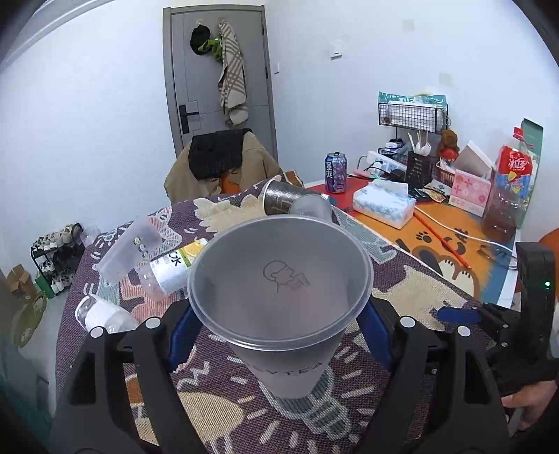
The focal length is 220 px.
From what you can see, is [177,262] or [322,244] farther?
[177,262]

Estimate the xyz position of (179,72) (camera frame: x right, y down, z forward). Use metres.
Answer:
(-0.774, -1.166, 1.219)

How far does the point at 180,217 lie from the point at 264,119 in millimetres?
1535

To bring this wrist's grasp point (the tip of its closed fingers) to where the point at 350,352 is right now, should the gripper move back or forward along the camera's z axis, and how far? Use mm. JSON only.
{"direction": "forward", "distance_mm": 85}

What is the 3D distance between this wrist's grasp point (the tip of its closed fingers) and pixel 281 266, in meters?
0.01

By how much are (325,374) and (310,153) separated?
150.5cm

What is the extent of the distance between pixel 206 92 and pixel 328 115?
0.98 m

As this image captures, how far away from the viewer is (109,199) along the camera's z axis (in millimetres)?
1343

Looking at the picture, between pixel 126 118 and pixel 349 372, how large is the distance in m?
1.86

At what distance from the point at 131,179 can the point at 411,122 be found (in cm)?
184.0

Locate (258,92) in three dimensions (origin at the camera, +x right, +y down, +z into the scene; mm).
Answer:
(-187, -1137, 1597)

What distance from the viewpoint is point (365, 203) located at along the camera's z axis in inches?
18.98

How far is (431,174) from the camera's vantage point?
0.61 m

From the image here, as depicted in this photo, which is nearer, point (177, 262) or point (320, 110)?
point (177, 262)

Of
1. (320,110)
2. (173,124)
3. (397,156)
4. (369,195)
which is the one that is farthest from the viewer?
(173,124)

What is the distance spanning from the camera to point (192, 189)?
1017 mm

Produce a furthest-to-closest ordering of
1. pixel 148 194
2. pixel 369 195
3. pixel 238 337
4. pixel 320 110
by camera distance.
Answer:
pixel 148 194 → pixel 320 110 → pixel 369 195 → pixel 238 337

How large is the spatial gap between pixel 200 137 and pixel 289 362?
1.13 m

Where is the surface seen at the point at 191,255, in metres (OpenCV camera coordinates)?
(-0.138, 0.049, 0.313)

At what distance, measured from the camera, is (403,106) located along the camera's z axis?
610mm

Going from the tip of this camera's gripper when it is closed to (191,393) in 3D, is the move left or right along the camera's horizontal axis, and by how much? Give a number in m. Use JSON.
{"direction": "left", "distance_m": 0.101}

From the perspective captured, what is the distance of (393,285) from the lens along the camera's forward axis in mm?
297

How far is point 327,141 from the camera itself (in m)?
1.31

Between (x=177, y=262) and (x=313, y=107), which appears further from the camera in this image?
(x=313, y=107)

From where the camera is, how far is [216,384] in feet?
0.62

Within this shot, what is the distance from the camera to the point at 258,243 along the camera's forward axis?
0.13 metres

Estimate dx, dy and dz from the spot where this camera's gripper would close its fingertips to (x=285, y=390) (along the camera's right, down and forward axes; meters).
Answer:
(0.005, 0.100, 0.005)
